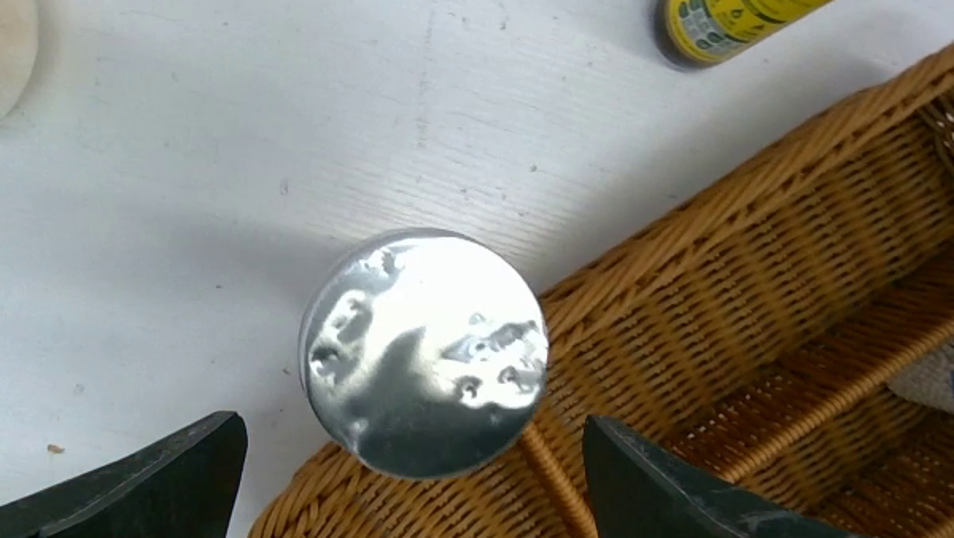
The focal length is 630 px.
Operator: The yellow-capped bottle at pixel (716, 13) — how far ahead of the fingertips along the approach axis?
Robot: 18 centimetres
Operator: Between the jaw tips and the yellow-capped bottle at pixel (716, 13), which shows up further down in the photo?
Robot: the jaw tips
